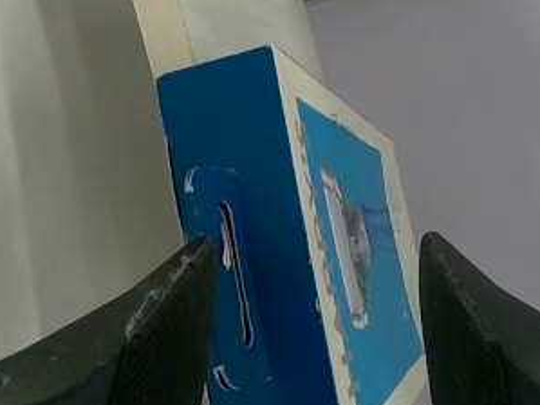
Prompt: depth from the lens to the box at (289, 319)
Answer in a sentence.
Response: The camera sees the box at (289, 319) at a depth of 174 millimetres.

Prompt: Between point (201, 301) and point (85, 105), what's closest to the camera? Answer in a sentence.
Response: For point (201, 301) versus point (85, 105), closer to the camera is point (201, 301).

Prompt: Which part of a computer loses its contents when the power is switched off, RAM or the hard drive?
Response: RAM

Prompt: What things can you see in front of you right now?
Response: I can see a blue and white box, two dark gripper fingers, and pale surfaces around them.

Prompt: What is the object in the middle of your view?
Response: A blue and white box

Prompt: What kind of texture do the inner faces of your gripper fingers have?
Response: They look finely ridged, with thin lines running across the dark material.

